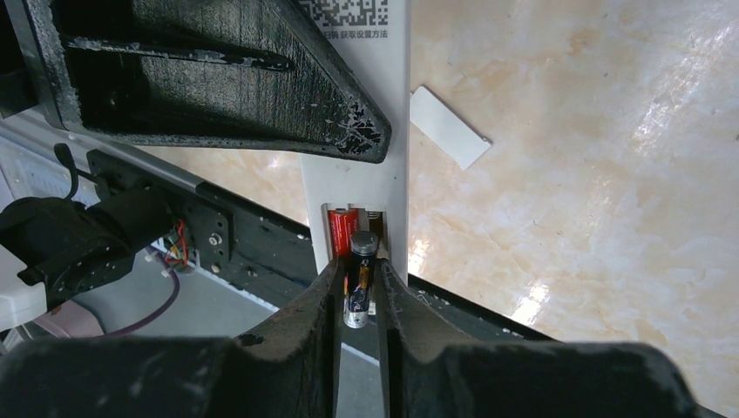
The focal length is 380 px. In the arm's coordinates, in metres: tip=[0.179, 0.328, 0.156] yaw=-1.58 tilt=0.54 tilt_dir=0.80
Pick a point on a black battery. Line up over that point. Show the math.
Black battery: at (359, 282)
Spot straight below the gripper: (444, 151)
Offset right in the image ≈ 0.004 m
Offset up in the image ≈ -0.001 m
Image right, in the arm's axes = (cos(yaw), sin(yaw)) = (cos(-1.58), sin(-1.58)) = (-0.009, -1.000)
Image up, in the arm's axes = (-sin(yaw), cos(yaw)) = (1.000, -0.009)
Move = offset right × image right + offset up × image up = 0.004 × (-0.009, -1.000) + (-0.001) × (1.000, -0.009) = (-0.001, -0.004) m
Goal = tip + move = (0.179, 0.328) + (-0.001, -0.004) = (0.178, 0.324) m
Length of the move = √((-0.001)² + (-0.004)²) = 0.004 m
Lined up to begin with (within 0.02 m)? 0.004 < 0.02, so yes
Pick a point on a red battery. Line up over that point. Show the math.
Red battery: at (342, 233)
Spot straight below the gripper: (444, 151)
Offset right in the image ≈ -0.004 m
Offset up in the image ≈ 0.017 m (as if seen from straight overhead; perspective puts the point's pixel below the landing spot)
Image right, in the arm's axes = (cos(yaw), sin(yaw)) = (cos(-1.58), sin(-1.58)) = (-0.009, -1.000)
Image up, in the arm's axes = (-sin(yaw), cos(yaw)) = (1.000, -0.009)
Move = offset right × image right + offset up × image up = -0.004 × (-0.009, -1.000) + 0.017 × (1.000, -0.009) = (0.017, 0.004) m
Goal = tip + move = (0.179, 0.328) + (0.017, 0.004) = (0.196, 0.332) m
Length of the move = √(0.017² + 0.004²) = 0.017 m
Lined up to begin with (within 0.02 m)? 0.017 < 0.02, so yes
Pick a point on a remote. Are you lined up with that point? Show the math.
Remote: at (396, 131)
Spot straight below the gripper: (444, 151)
Offset right in the image ≈ 0.014 m (as if seen from straight overhead; perspective puts the point's pixel left of the landing spot)
Offset up in the image ≈ 0.057 m
Image right, in the arm's axes = (cos(yaw), sin(yaw)) = (cos(-1.58), sin(-1.58)) = (-0.009, -1.000)
Image up, in the arm's axes = (-sin(yaw), cos(yaw)) = (1.000, -0.009)
Move = offset right × image right + offset up × image up = 0.014 × (-0.009, -1.000) + 0.057 × (1.000, -0.009) = (0.057, -0.015) m
Goal = tip + move = (0.179, 0.328) + (0.057, -0.015) = (0.236, 0.313) m
Length of the move = √(0.057² + (-0.015)²) = 0.059 m
Lined up (within 0.02 m)? 0.059 ≥ 0.02, so no
